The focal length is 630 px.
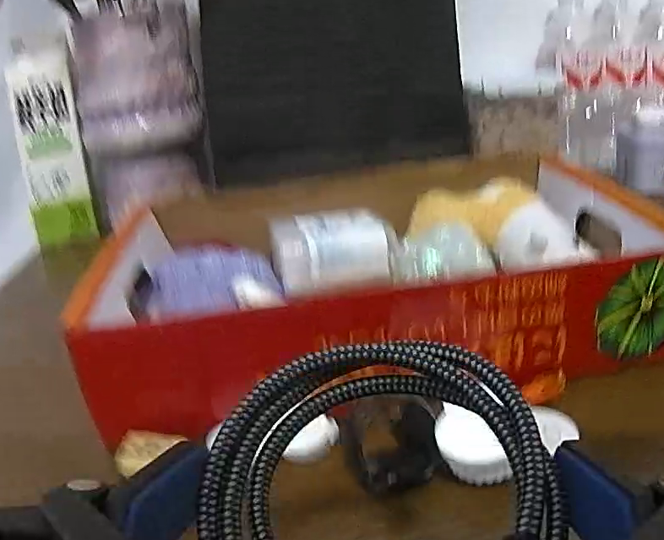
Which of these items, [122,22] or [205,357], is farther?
[122,22]

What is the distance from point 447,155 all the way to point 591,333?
360 millimetres

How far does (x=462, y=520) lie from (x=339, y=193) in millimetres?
306

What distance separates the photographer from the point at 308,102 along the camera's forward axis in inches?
23.96

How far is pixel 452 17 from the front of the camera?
57.4 cm

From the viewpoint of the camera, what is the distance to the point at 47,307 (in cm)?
49.5

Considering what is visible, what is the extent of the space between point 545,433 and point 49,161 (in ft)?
1.92

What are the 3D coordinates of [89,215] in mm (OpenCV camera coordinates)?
(-271, -61, 666)

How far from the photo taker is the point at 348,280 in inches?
17.26

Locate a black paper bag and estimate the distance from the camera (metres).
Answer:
[329,43], 0.588 metres

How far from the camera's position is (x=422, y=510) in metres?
0.24

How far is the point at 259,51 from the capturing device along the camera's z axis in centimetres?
59.1

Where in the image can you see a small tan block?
(138, 449)

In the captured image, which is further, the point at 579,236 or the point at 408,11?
the point at 408,11

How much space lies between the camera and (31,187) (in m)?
0.64

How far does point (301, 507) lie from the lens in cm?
25.4

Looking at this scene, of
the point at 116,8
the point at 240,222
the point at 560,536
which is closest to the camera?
the point at 560,536

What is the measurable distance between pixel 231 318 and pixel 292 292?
0.16 m

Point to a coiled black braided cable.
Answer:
[388,381]

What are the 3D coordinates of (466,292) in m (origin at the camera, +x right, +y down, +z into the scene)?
(0.061, 0.010, 0.282)
